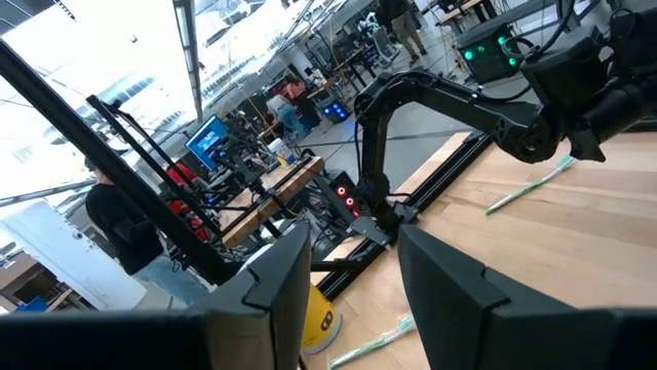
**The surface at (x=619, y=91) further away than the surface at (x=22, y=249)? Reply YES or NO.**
NO.

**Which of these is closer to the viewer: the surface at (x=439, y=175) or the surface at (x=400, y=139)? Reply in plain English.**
That would be the surface at (x=439, y=175).

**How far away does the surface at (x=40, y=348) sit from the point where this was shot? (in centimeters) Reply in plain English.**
3cm from the camera.

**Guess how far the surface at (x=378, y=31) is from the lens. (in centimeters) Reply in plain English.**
554cm from the camera.

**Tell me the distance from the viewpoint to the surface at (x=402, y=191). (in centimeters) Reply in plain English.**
Roughly 98cm.

